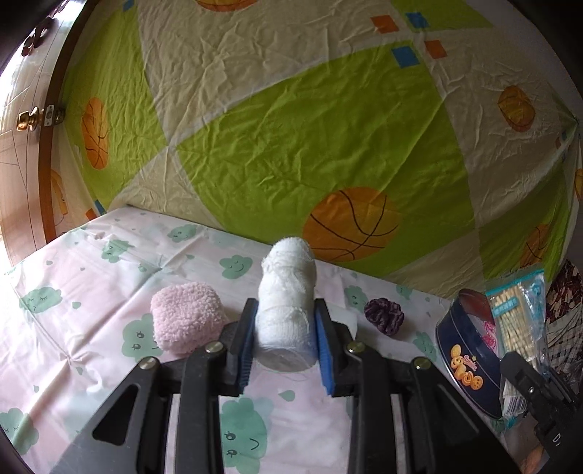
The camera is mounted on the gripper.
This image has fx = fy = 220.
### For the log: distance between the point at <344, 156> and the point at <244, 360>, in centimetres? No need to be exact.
29 centimetres.

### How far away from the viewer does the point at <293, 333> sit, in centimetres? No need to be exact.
9 centimetres.

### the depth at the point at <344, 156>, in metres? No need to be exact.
0.28 metres.

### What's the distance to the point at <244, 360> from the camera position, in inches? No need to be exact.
3 inches.

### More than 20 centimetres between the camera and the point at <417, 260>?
Yes.

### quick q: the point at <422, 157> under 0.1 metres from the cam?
No.

